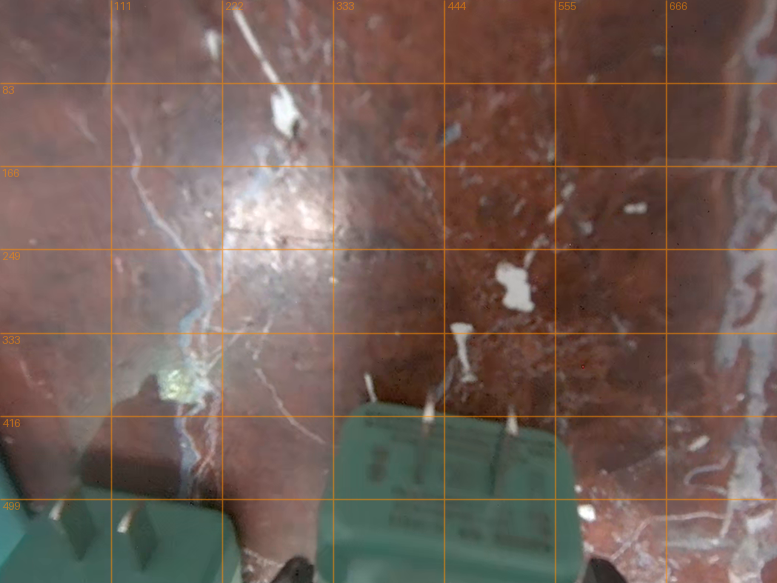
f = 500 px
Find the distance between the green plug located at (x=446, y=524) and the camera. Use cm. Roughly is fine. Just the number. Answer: 7
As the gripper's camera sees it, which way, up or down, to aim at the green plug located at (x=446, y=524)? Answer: up
